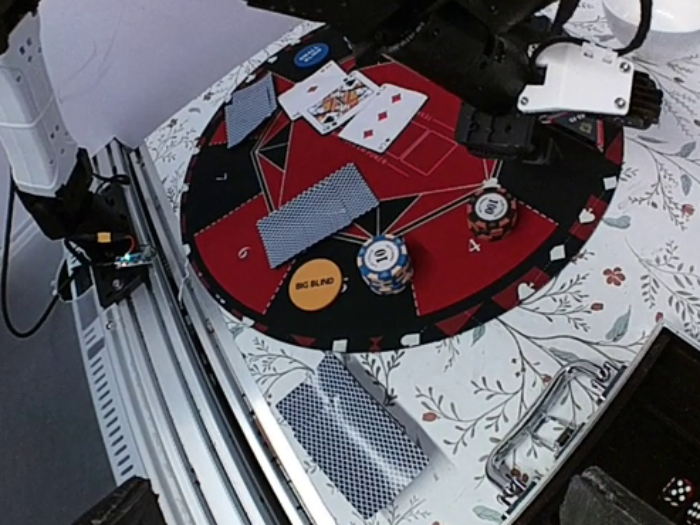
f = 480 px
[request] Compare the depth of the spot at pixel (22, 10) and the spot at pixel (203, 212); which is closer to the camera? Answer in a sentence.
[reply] Depth-wise, of the spot at pixel (22, 10) and the spot at pixel (203, 212), the nearer is the spot at pixel (22, 10).
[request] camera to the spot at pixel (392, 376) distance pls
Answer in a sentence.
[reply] The picture puts the spot at pixel (392, 376) at a depth of 355 mm.
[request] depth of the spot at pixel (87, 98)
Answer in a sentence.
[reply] Measured from the camera, the spot at pixel (87, 98) is 622 mm away.
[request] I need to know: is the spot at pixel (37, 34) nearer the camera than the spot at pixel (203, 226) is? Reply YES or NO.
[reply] YES
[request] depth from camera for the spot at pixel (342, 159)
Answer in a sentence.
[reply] The distance from the camera to the spot at pixel (342, 159) is 480 mm.
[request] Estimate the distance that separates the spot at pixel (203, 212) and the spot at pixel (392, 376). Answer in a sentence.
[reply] A straight line from the spot at pixel (203, 212) to the spot at pixel (392, 376) would be 286 mm long.
